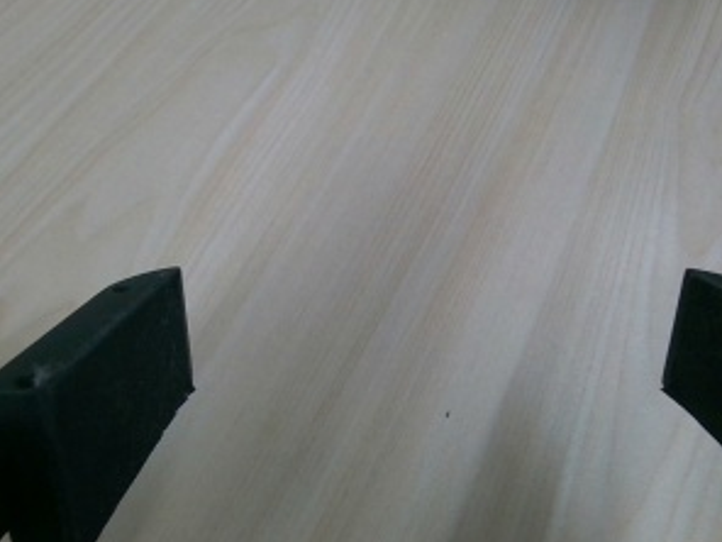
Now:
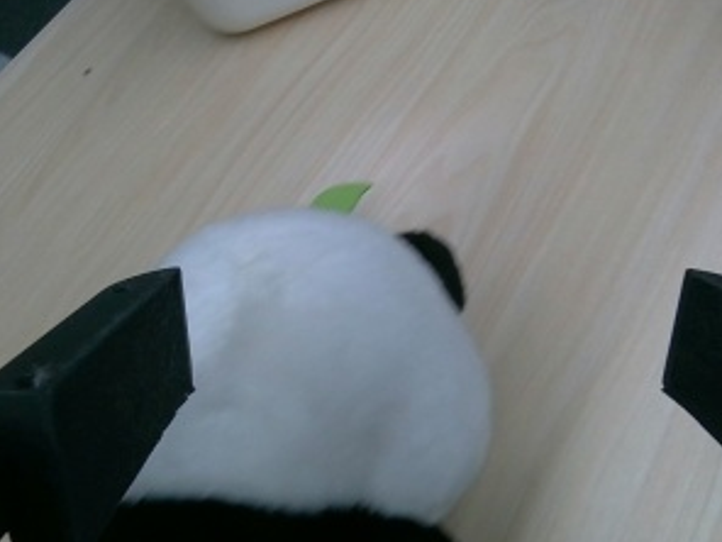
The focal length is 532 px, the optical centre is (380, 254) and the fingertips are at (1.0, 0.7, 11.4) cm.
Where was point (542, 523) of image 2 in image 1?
out of view
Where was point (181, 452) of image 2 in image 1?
out of view
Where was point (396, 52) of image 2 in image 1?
[44, 41]
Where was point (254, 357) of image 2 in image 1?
out of view
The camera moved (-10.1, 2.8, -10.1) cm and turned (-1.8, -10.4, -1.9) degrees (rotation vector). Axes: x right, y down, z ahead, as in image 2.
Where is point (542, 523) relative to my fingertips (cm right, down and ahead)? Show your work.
In image 1: out of view, so can't triangulate
Depth by eye ≈ 21.5 cm
Right of the camera = (x − centre x) × depth / focal length = (542 − 380) × 21.5 / 532 = 6.5 cm
Down from the camera = (y − centre y) × depth / focal length = (523 − 254) × 21.5 / 532 = 10.9 cm
Offset = (right, down, depth) − fingertips = (6.5, 10.9, 21.5) − (1.0, 0.7, 11.4) = (5.5, 10.2, 10.1) cm
Would the fingertips close on that exact spot? no
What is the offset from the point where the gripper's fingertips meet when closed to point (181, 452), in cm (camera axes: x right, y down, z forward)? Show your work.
In image 1: out of view, so can't triangulate
Depth by eye ≈ 14.5 cm
Right of the camera = (x − centre x) × depth / focal length = (181 − 380) × 14.5 / 532 = -5.4 cm
Down from the camera = (y − centre y) × depth / focal length = (452 − 254) × 14.5 / 532 = 5.4 cm
Offset = (right, down, depth) − fingertips = (-5.4, 5.4, 14.5) − (1.0, 0.7, 11.4) = (-6.4, 4.7, 3.1) cm
Would the fingertips close on that exact spot? no
